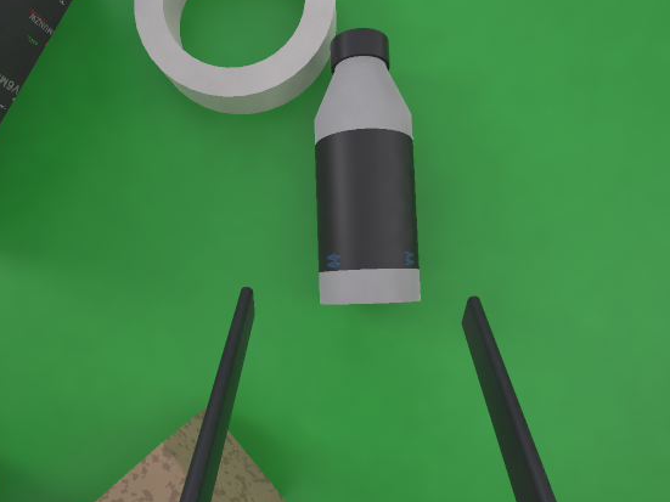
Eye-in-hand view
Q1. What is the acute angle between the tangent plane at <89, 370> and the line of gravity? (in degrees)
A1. 90

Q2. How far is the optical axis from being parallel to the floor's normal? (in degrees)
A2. 5

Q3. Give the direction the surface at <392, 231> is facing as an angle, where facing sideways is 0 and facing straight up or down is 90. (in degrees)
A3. 65

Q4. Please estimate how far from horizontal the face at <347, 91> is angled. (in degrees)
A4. 31

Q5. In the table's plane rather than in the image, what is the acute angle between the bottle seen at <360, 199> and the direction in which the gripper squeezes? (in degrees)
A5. 86

